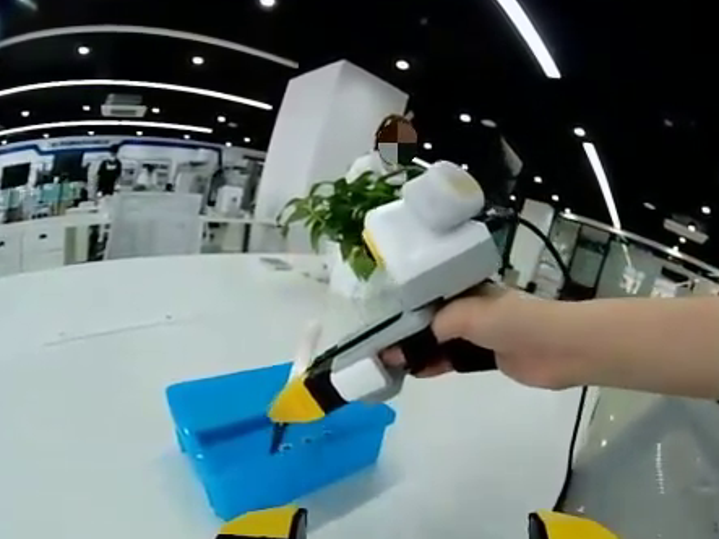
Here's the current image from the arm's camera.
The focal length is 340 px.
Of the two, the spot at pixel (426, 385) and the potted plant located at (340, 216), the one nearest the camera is the spot at pixel (426, 385).
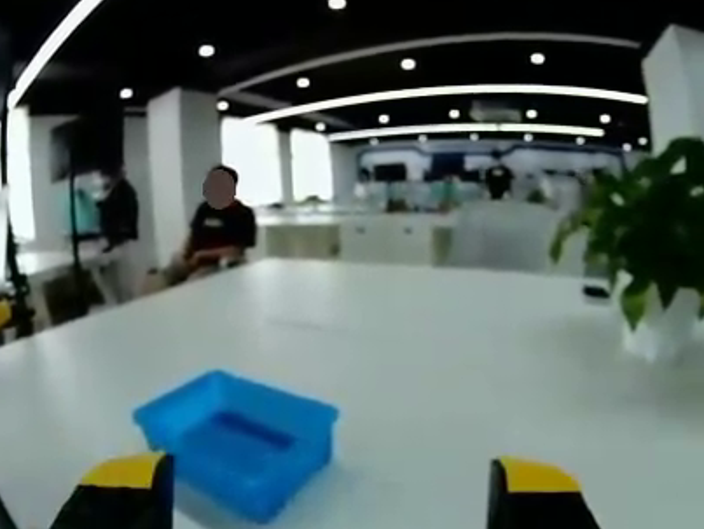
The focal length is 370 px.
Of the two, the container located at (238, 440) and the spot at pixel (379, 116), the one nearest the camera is the container located at (238, 440).
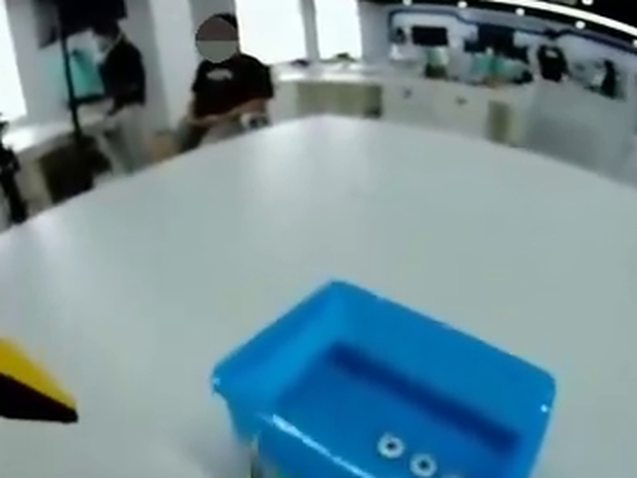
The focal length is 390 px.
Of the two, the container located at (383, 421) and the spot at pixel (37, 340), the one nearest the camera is the container located at (383, 421).
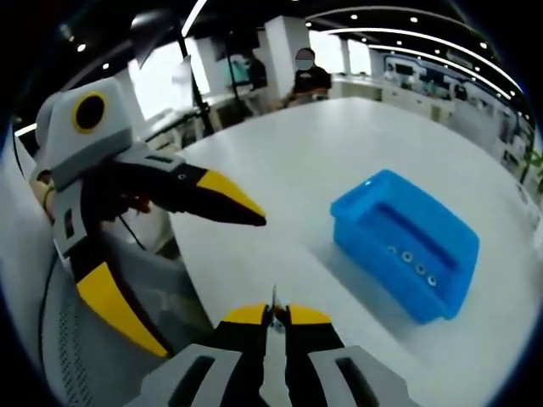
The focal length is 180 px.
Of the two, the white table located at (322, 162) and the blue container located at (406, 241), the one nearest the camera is the blue container.
